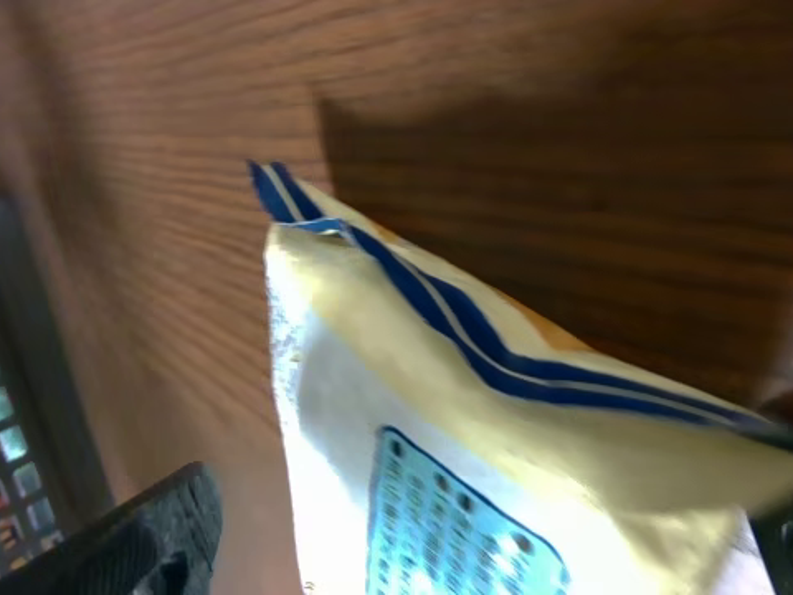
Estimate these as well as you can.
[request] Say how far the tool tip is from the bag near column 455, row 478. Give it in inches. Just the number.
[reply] 1.0
